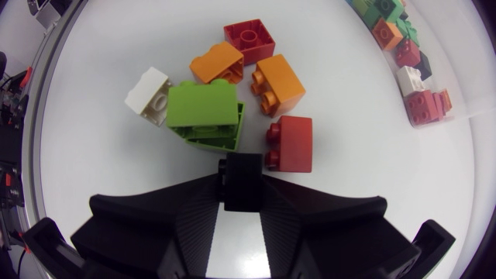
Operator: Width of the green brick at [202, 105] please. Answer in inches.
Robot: 1.2 in
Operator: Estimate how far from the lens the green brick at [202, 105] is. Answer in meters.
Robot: 0.074 m
